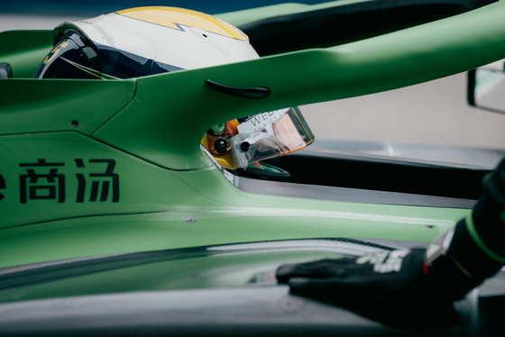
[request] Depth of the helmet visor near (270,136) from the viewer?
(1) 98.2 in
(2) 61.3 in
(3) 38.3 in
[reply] (3)
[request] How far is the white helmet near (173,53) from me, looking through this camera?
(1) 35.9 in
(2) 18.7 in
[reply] (1)
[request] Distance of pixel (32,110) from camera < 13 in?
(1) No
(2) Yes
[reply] (1)
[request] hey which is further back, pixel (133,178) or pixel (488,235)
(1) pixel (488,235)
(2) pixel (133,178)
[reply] (2)
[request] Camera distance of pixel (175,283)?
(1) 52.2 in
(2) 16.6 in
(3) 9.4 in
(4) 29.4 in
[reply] (4)
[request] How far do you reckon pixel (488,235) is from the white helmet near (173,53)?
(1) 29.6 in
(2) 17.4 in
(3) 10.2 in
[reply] (2)
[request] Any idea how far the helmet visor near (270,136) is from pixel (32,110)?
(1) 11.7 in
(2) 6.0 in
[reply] (1)
